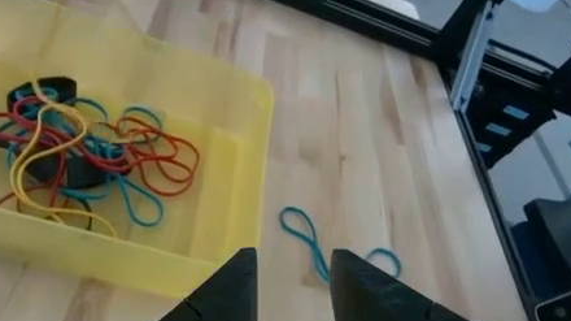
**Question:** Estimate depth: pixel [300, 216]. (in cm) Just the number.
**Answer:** 36.2

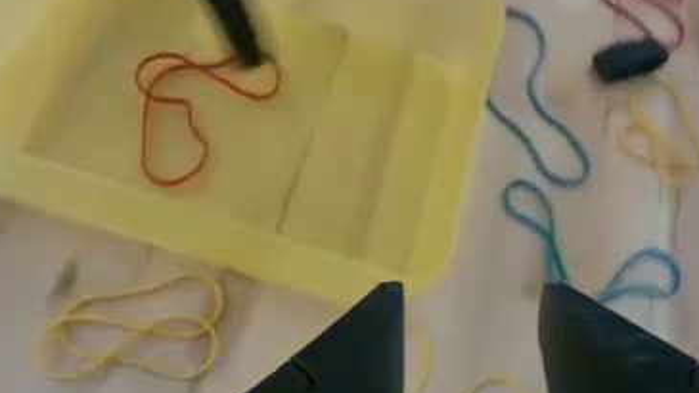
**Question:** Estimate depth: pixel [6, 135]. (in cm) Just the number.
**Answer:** 32.2

